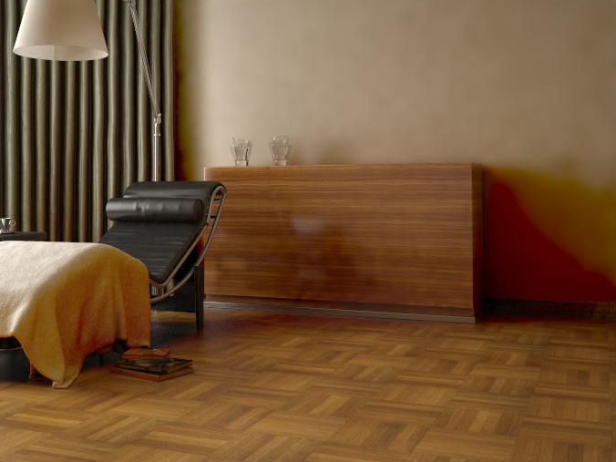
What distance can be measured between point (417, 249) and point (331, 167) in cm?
70

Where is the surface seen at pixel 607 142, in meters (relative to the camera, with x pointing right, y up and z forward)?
(1.72, 0.51, 4.72)

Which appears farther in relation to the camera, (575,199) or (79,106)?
(79,106)

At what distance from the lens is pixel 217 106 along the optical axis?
554 cm

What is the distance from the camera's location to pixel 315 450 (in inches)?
92.8

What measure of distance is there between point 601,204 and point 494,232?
624 millimetres

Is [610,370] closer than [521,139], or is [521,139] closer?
[610,370]

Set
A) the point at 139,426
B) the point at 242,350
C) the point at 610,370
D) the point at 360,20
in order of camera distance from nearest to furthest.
the point at 139,426 → the point at 610,370 → the point at 242,350 → the point at 360,20

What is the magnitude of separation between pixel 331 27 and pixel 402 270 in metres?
1.69

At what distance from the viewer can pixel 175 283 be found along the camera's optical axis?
5435mm

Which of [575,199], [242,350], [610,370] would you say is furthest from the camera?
[575,199]

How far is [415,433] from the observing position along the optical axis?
2.54 metres

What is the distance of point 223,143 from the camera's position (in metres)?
5.54

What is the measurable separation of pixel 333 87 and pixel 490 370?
2.44 meters

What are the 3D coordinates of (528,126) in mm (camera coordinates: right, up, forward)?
(1314, 628, 4860)

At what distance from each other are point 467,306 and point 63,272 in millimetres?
2339

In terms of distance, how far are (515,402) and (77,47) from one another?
8.72ft

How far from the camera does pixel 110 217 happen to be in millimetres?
4488

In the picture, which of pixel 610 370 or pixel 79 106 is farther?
pixel 79 106

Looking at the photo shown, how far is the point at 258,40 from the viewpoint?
213 inches

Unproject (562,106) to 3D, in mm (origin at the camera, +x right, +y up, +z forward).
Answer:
(1492, 737, 4789)

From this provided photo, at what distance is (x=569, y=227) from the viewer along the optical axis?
4.82 metres

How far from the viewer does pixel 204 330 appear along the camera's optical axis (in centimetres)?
431
